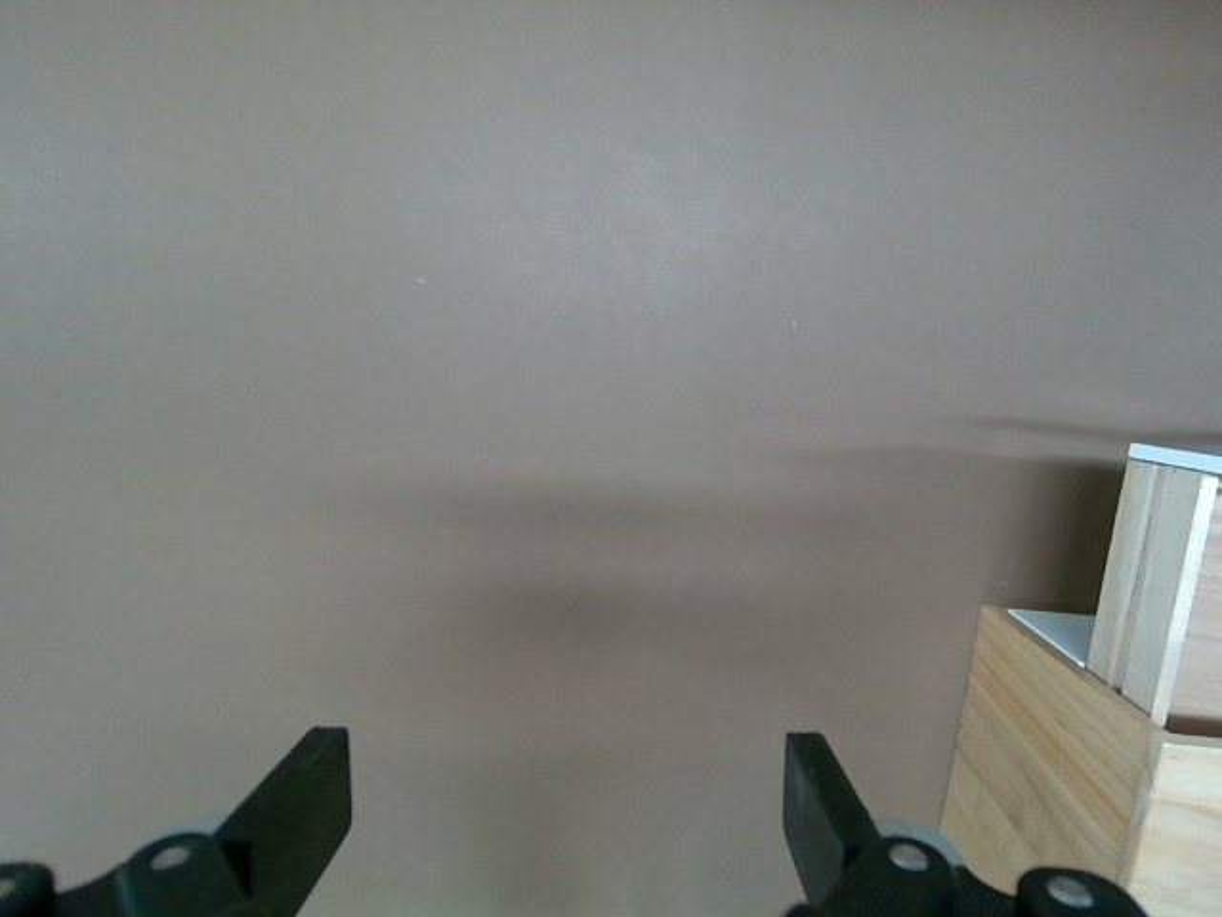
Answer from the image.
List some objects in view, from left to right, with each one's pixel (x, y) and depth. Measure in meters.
- light wooden box: [1053, 765], 0.481 m
- light wooden box: [1156, 640], 0.418 m

